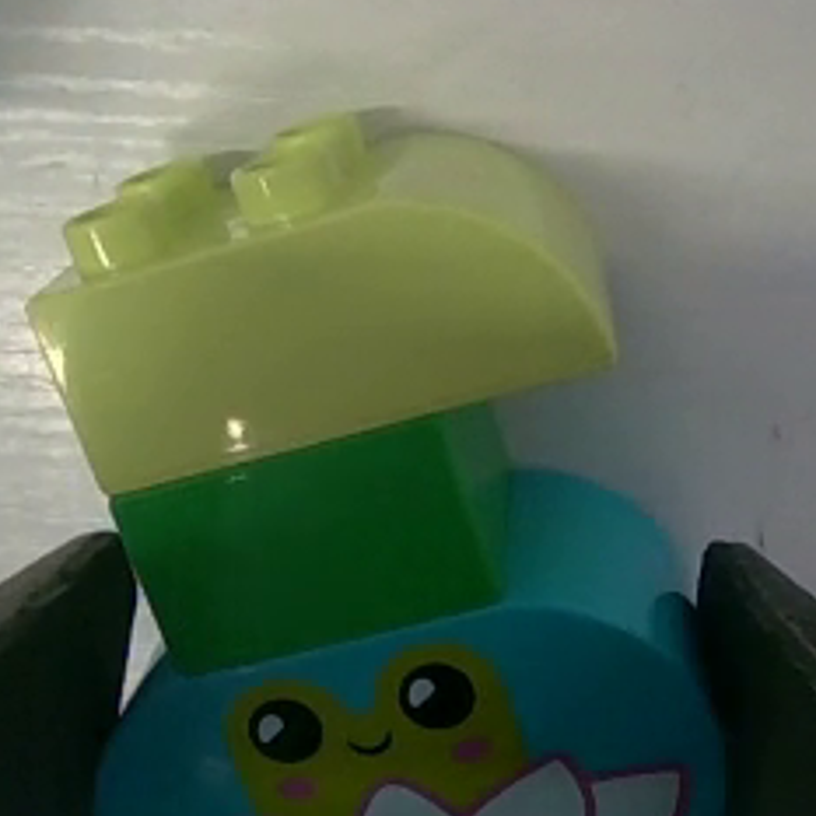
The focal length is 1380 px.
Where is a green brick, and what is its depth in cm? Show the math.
Pixel: (327, 544)
Opposite edges: (301, 448), (349, 638)
Apparent span = √((349 - 301)² + (638 - 448)²) = 196 px
True span ≈ 1.8 cm
Depth = focal length × true span / apparent span = 1380 × 1.8 / 196 = 12.7 cm
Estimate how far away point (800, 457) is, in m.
0.151
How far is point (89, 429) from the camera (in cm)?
12.1
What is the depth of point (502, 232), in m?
0.114
